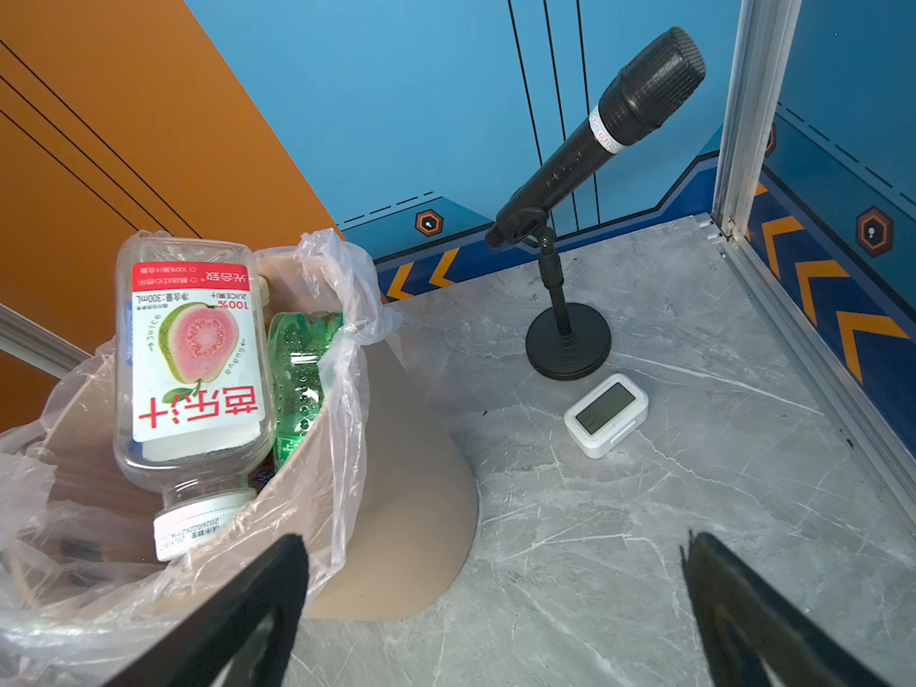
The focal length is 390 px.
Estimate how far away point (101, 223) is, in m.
0.563
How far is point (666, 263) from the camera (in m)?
0.564
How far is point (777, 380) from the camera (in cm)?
42.2
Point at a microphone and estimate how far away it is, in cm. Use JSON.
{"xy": [601, 137], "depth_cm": 28.4}
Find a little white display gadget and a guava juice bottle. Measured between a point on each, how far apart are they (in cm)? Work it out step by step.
Little white display gadget: pixel (607, 413), depth ≈ 42.6 cm
Guava juice bottle: pixel (193, 357), depth ≈ 19.8 cm
Gap in the image plane ≈ 28.7 cm
Depth gap = 42.6 - 19.8 = 22.8 cm
Distance = sqrt(gap in the image plane^2 + depth gap^2) = sqrt(28.7^2 + 22.8^2) = 36.7 cm
